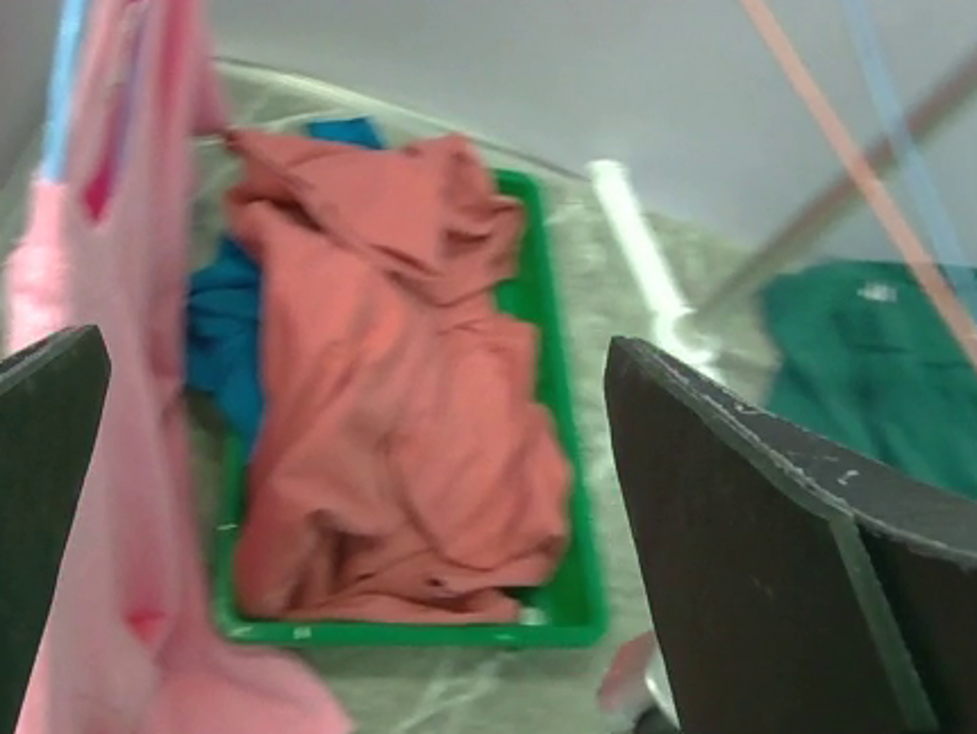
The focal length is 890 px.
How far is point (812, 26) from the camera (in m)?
0.68
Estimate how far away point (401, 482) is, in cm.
57.7
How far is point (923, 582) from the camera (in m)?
0.06
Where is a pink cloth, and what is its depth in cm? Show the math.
Position in the image: (410, 469)
Opposite edges: (395, 150), (404, 620)
Apparent size = √((404 - 395)² + (620 - 150)²) = 470 px
Actual size ≈ 31.3 cm
Distance = focal length · actual size / apparent size = 890 · 31.3 / 470 = 59.3 cm
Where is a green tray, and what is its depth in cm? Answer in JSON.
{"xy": [562, 610], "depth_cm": 58.4}
